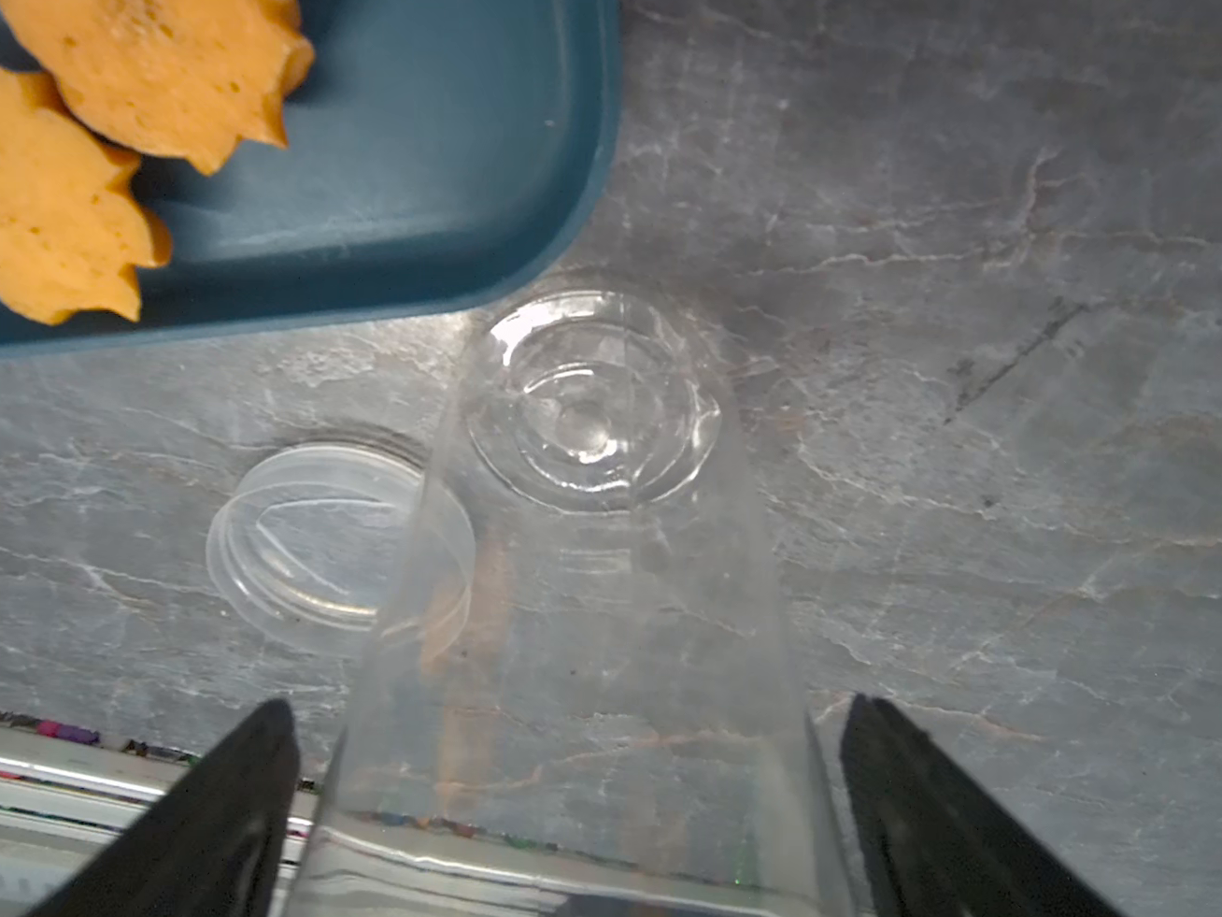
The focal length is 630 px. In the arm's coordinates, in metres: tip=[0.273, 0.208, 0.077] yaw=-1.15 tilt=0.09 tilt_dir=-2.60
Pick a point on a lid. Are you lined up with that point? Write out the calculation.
Lid: pixel (305, 537)
Spot straight below the gripper: (569, 448)
Error right in the picture: about -0.072 m
Error up in the picture: about -0.029 m
Picture right, in the arm's axes = (cos(yaw), sin(yaw)) = (cos(-1.15), sin(-1.15)) = (0.408, -0.913)
Picture up, in the arm's axes = (-sin(yaw), cos(yaw)) = (0.913, 0.408)
Move = error right * picture right + error up * picture up = -0.072 * (0.408, -0.913) + (-0.029) * (0.913, 0.408) = (-0.056, 0.054) m
Goal = tip + move = (0.273, 0.208) + (-0.056, 0.054) = (0.217, 0.262) m
Length of the move = sqrt((-0.056)^2 + 0.054^2) = 0.078 m
Lined up (within 0.02 m)? 0.078 >= 0.02, so no
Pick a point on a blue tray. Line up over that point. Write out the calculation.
Blue tray: pixel (429, 191)
Spot straight below the gripper: (569, 448)
Error right in the picture: about -0.026 m
Error up in the picture: about 0.060 m
Picture right, in the arm's axes = (cos(yaw), sin(yaw)) = (cos(-1.15), sin(-1.15)) = (0.408, -0.913)
Picture up, in the arm's axes = (-sin(yaw), cos(yaw)) = (0.913, 0.408)
Move = error right * picture right + error up * picture up = -0.026 * (0.408, -0.913) + 0.060 * (0.913, 0.408) = (0.044, 0.048) m
Goal = tip + move = (0.273, 0.208) + (0.044, 0.048) = (0.317, 0.256) m
Length of the move = sqrt(0.044^2 + 0.048^2) = 0.065 m
Lined up before moving (within 0.02 m)? 0.065 >= 0.02, so no
